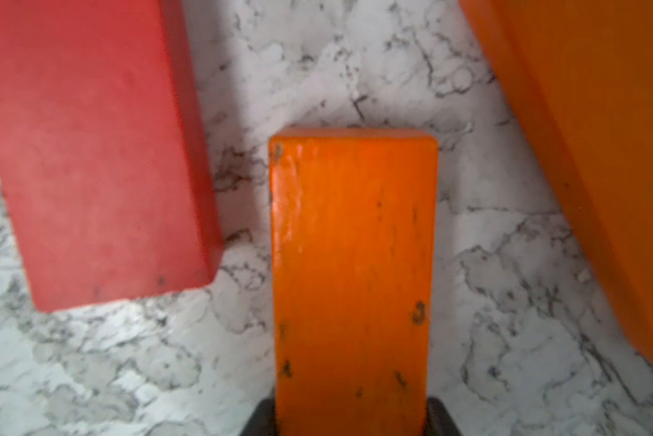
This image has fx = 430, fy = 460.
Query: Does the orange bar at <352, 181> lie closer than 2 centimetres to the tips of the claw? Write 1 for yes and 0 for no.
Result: 0
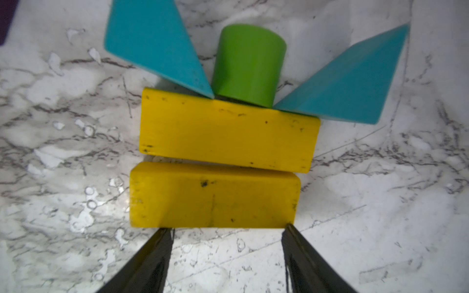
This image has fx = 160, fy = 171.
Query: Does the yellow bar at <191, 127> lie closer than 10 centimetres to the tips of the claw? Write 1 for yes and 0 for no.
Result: 1
